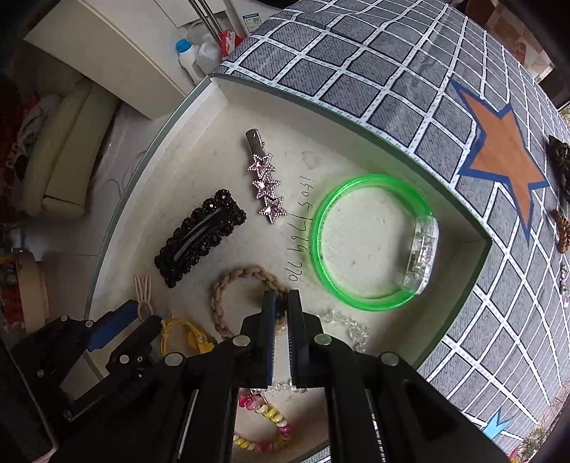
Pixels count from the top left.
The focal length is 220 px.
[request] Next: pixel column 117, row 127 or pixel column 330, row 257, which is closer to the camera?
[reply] Pixel column 330, row 257
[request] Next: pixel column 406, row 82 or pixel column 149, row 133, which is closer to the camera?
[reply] Pixel column 406, row 82
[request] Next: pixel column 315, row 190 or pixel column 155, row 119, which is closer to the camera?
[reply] Pixel column 315, row 190
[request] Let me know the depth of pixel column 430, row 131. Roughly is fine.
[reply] 5 in
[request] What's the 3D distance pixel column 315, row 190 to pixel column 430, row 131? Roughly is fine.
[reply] 5 in
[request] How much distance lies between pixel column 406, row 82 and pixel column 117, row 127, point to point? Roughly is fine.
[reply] 56 in
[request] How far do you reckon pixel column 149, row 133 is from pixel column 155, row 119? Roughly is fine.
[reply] 3 in
